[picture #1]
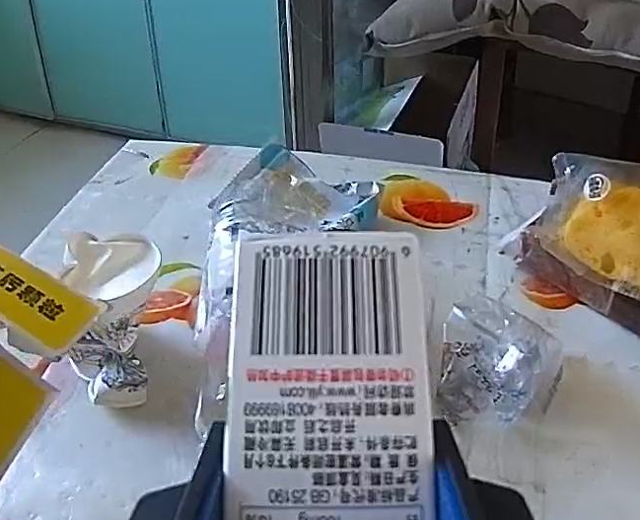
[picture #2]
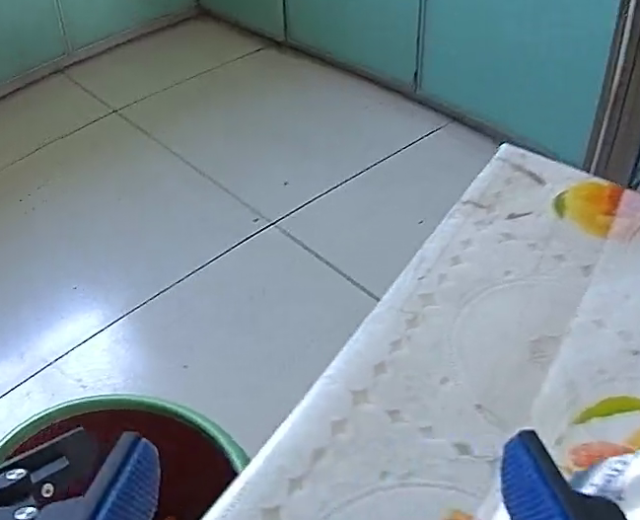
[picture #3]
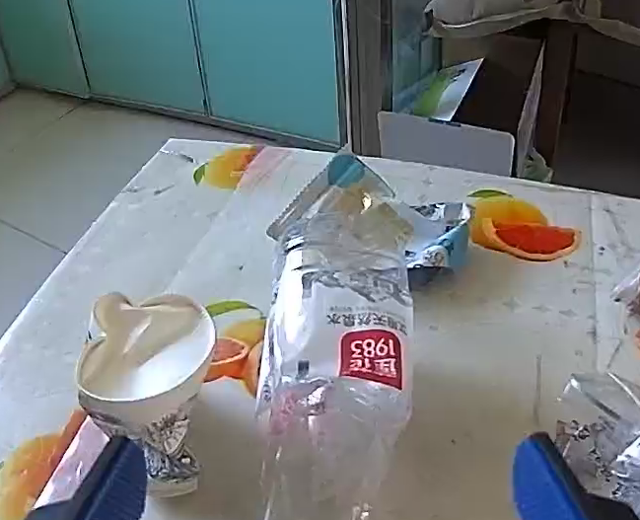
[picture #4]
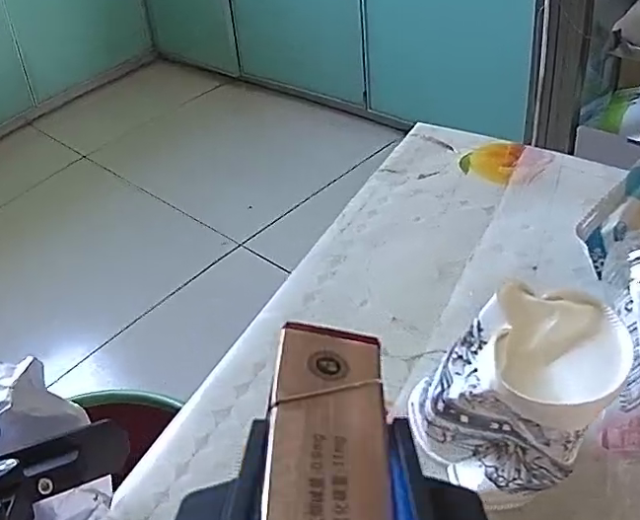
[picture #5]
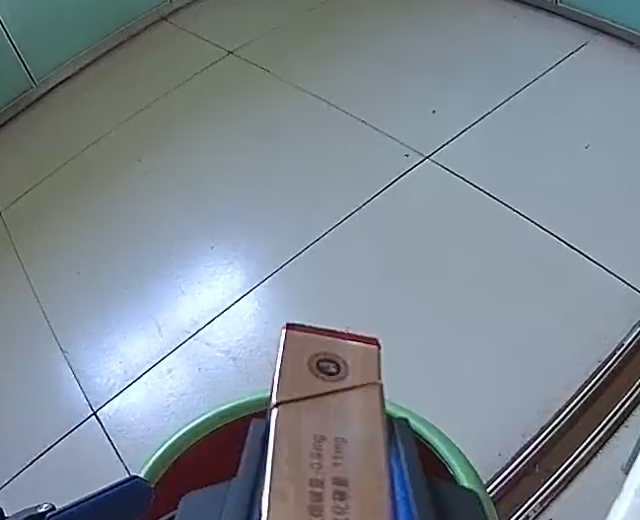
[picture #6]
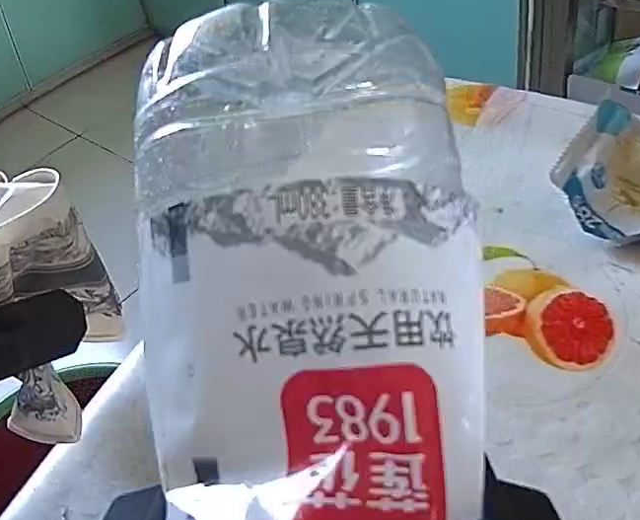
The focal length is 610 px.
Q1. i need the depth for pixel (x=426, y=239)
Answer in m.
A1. 0.084

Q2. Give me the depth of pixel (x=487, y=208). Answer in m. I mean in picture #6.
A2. 0.278

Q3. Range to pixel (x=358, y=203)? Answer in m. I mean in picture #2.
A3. 1.036

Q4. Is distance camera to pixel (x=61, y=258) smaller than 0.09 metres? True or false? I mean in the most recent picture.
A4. False.

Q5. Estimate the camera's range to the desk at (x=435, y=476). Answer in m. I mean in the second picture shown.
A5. 0.211

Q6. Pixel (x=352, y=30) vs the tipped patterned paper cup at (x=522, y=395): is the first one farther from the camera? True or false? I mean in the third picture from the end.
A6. True.

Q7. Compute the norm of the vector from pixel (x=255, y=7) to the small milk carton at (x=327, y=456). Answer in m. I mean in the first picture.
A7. 1.101

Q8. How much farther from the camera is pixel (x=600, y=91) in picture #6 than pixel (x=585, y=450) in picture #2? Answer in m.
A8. 0.388

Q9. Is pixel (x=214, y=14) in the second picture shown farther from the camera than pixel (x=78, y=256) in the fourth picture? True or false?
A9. True.

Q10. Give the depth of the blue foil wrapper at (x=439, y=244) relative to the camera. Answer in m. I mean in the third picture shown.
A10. 0.306

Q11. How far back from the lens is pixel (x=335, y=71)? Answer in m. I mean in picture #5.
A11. 1.094

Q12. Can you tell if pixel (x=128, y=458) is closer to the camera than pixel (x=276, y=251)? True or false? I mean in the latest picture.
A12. False.

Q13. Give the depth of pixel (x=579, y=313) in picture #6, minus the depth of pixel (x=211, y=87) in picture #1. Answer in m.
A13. -1.009

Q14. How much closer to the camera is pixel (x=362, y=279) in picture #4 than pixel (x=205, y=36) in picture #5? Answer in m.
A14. 1.025

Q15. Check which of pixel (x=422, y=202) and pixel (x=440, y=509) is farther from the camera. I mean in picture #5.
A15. pixel (x=422, y=202)

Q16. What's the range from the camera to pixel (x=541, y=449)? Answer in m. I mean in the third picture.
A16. 0.103

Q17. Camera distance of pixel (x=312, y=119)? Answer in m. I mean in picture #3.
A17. 1.182

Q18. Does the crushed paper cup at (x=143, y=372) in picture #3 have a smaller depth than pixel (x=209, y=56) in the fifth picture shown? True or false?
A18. True.

